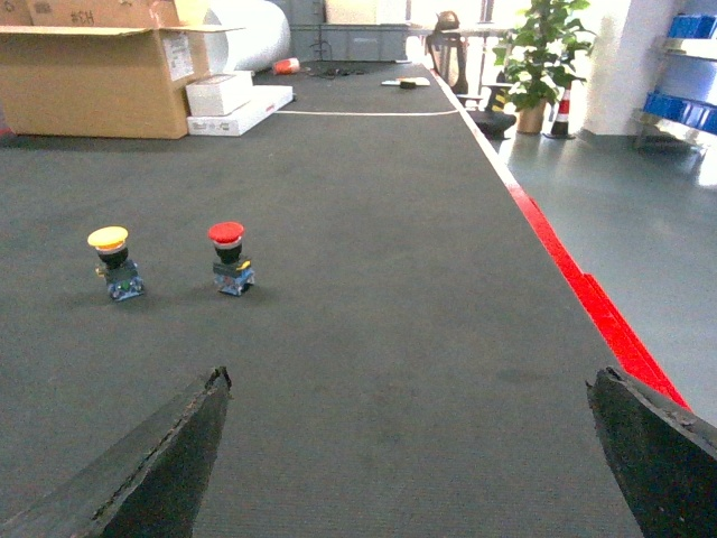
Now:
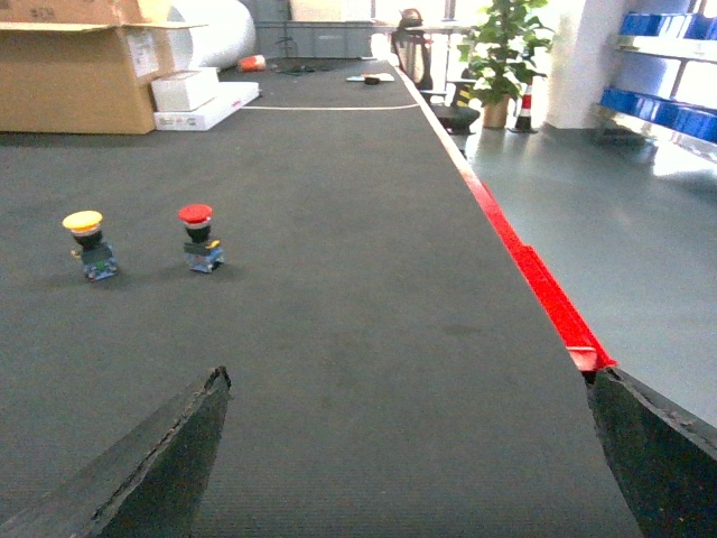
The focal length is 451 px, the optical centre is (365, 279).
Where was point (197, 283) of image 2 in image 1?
[226, 307]
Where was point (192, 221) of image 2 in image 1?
[221, 240]
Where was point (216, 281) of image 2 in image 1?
[246, 306]
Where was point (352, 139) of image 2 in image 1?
[389, 147]
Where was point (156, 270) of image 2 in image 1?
[182, 291]
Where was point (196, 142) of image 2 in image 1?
[229, 148]
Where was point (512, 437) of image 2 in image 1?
[589, 520]
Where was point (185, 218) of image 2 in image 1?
[215, 236]
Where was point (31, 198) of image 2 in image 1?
[61, 206]
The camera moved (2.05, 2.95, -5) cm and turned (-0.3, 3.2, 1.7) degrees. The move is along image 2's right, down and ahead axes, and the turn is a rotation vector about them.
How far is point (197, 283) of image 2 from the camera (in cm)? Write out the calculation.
Match in image 1: (226, 307)
Lens distortion: small
Corrected for the turn = (226, 307) rotated by (0.3, -3.2, -1.7) degrees = (199, 310)
Disparity in y = 310 - 283 = 27 px
Pixels from centre = 310 - 279 = 31 px
Depth = (focal length * move down - pixels from centre * move ahead) / disparity = (451 * 2.95 - 31 * (-5)) / 27 = (1330.45 - (-155)) / 27 = 1485.45 / 27 = 55.0 cm
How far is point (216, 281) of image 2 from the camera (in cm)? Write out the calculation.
Match in image 1: (246, 306)
Lens distortion: small
Corrected for the turn = (246, 306) rotated by (0.3, -3.2, -1.7) degrees = (220, 308)
Disparity in y = 308 - 281 = 27 px
Pixels from centre = 308 - 279 = 29 px
Depth = (focal length * move down - pixels from centre * move ahead) / disparity = (451 * 2.95 - 29 * (-5)) / 27 = (1330.45 - (-145)) / 27 = 1475.45 / 27 = 54.6 cm
